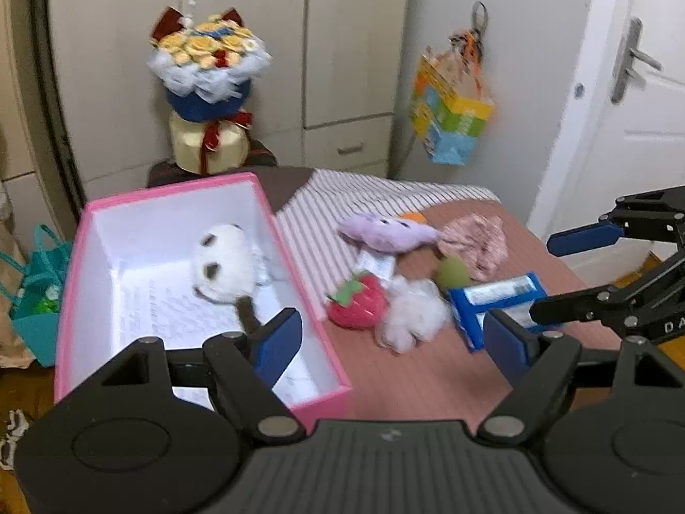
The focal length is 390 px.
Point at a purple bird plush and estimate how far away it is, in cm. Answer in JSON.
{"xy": [385, 232], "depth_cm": 44.9}
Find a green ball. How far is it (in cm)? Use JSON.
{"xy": [452, 271], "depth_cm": 44.8}
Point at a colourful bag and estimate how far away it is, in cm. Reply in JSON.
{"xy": [449, 118], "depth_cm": 92.0}
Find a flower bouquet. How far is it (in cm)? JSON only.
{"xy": [206, 87], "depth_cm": 66.9}
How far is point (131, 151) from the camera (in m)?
0.878
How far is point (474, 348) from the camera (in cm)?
38.9
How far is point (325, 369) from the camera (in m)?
0.267
